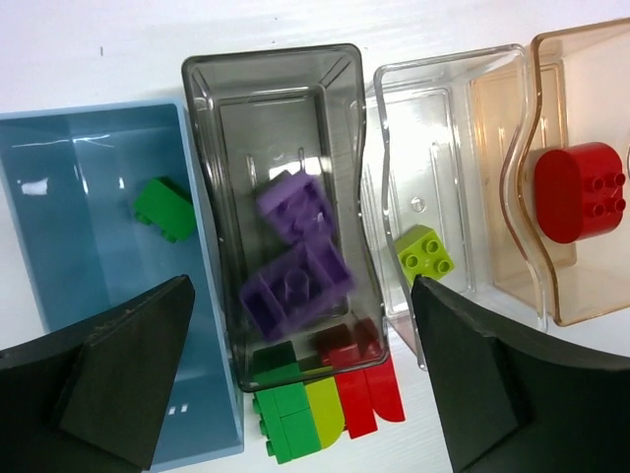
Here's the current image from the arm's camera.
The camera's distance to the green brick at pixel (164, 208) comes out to 8 inches.
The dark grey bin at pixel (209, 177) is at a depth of 8 inches.
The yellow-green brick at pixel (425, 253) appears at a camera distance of 10 inches.
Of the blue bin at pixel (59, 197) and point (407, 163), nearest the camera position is the blue bin at pixel (59, 197).
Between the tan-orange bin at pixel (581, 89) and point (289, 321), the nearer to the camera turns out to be point (289, 321).
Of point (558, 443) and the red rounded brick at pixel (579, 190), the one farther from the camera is the red rounded brick at pixel (579, 190).
